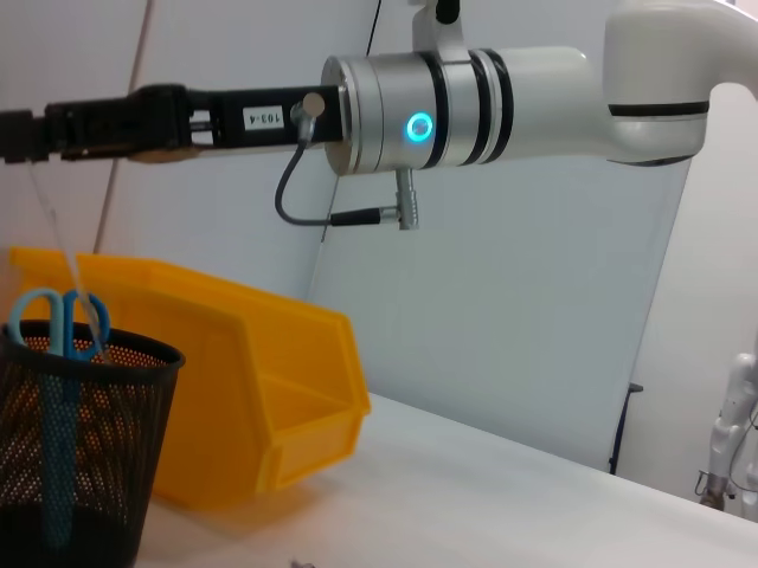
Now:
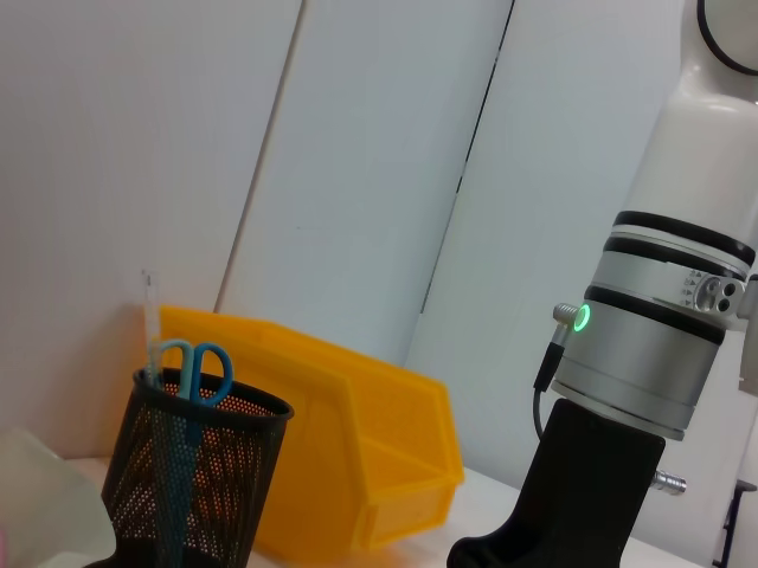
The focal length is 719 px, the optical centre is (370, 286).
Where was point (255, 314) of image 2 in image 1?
[141, 253]
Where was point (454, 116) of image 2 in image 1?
[344, 33]
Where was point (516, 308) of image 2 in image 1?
[416, 233]
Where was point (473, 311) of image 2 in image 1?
[373, 239]
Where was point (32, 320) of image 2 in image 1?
out of view
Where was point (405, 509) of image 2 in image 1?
[311, 445]
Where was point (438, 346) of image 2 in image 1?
[340, 275]
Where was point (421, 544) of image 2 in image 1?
[330, 477]
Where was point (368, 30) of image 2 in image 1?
out of view
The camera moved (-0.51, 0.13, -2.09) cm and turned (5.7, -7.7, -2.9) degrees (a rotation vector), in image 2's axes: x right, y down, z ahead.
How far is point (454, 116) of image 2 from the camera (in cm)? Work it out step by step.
Match in image 1: (344, 33)
Lens distortion: small
Without the rotation = (344, 33) rotated by (-5.7, 7.7, 2.9) degrees = (451, 111)
Shift in y = 111 - 116 = -5 px, too small to triangulate
Depth ≈ 87.3 cm
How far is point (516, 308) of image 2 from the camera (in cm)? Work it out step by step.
Match in image 1: (416, 233)
Lens distortion: small
Without the rotation = (416, 233) rotated by (-5.7, 7.7, 2.9) degrees = (515, 309)
Shift in x = 515 - 516 = -1 px, too small to triangulate
Depth ≈ 88.5 cm
